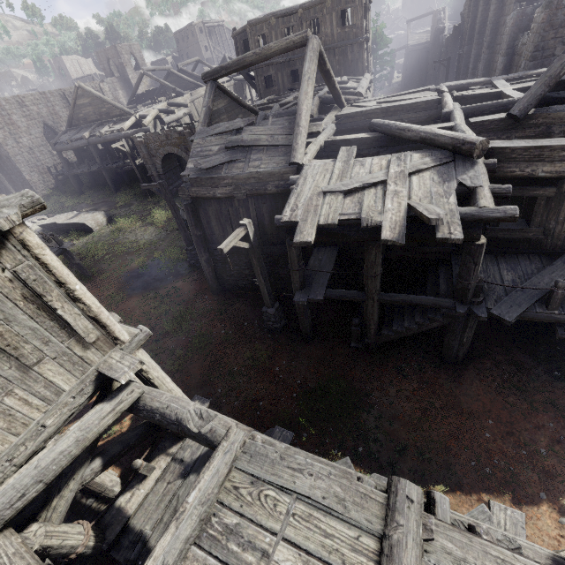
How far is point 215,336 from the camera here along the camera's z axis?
38.6ft

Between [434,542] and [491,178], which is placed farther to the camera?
[491,178]

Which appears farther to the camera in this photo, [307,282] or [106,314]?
[307,282]

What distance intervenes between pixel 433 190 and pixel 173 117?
89.8 ft

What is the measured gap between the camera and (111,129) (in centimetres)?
2481

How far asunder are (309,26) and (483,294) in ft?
82.4

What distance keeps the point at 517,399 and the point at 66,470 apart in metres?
10.5

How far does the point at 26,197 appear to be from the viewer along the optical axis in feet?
12.3

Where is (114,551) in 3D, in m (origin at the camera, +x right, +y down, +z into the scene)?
(-3.17, 5.07, 5.32)

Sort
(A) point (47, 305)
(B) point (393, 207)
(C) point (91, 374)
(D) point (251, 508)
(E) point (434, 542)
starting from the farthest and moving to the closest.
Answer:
(B) point (393, 207), (C) point (91, 374), (A) point (47, 305), (D) point (251, 508), (E) point (434, 542)

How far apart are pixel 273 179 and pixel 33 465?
871cm

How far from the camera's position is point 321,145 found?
35.0ft

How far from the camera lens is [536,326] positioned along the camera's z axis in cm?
938

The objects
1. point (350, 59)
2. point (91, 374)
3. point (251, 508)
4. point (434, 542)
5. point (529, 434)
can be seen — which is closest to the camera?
point (434, 542)

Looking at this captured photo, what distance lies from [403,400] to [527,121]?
9.01m

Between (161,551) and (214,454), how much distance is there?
1.07 meters

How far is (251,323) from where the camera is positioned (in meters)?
11.9

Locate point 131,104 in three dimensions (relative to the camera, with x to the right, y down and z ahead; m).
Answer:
(-18.42, -21.76, 34.56)

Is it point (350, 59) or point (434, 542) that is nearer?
point (434, 542)

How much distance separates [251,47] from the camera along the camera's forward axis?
23797mm

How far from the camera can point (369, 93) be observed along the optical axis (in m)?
19.6

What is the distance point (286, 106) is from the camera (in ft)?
50.9

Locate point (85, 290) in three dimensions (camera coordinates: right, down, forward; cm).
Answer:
(-323, 14, 462)
